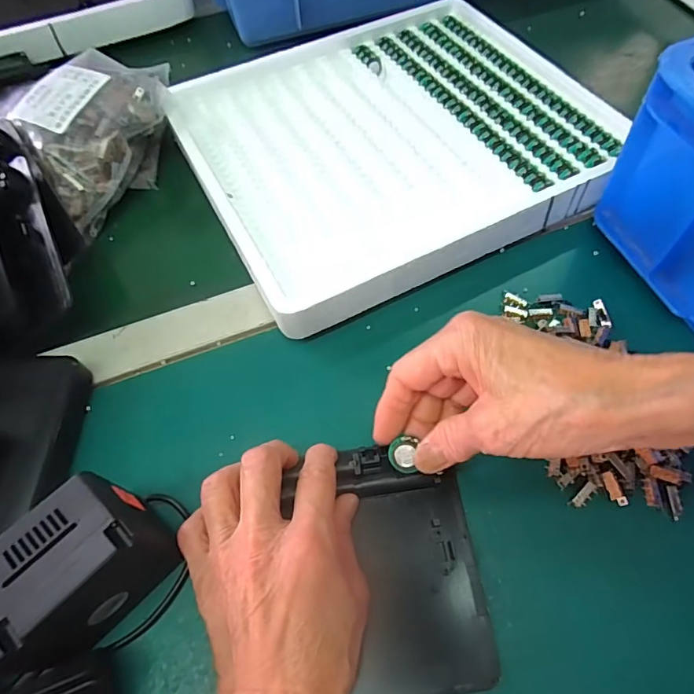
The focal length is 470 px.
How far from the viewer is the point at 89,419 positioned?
31.5cm

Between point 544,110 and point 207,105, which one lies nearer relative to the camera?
point 544,110

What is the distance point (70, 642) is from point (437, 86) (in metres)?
0.49

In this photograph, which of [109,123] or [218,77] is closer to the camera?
[109,123]

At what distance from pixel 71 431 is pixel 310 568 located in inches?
7.55

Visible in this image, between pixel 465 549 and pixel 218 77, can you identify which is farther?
pixel 218 77

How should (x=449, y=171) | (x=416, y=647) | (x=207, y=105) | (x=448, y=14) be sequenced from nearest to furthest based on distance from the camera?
(x=416, y=647) < (x=449, y=171) < (x=207, y=105) < (x=448, y=14)

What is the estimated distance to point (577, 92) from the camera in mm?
419

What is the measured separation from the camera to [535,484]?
0.27m

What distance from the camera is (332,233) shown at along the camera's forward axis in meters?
0.38

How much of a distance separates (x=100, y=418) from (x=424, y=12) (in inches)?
19.54

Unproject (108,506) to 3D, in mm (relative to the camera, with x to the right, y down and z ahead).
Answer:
(-109, 73, 216)

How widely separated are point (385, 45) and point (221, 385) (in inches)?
14.81

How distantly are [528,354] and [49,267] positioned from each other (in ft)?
1.03

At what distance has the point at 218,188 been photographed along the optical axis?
1.224 feet

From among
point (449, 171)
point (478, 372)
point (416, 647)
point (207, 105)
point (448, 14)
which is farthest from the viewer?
point (448, 14)

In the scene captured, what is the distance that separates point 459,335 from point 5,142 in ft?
1.25

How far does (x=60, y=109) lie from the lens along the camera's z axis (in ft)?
1.30

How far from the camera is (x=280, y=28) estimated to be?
0.52 m

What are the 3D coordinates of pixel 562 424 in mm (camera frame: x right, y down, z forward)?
(84, 31, 180)

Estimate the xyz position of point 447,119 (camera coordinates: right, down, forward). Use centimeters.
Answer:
(8.7, -19.3, 41.6)

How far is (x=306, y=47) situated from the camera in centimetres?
48.9

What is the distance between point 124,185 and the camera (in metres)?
0.41
